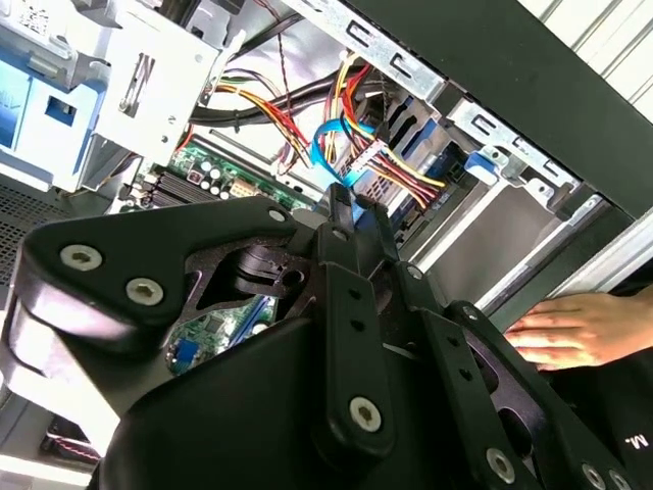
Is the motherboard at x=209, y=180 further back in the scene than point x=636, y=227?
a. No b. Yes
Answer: a
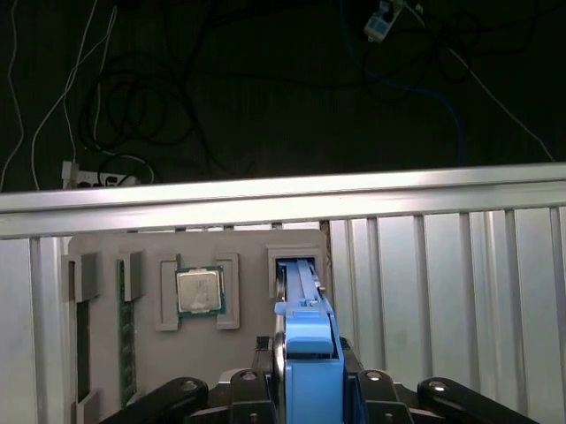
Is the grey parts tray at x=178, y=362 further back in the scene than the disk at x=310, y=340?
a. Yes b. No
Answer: a
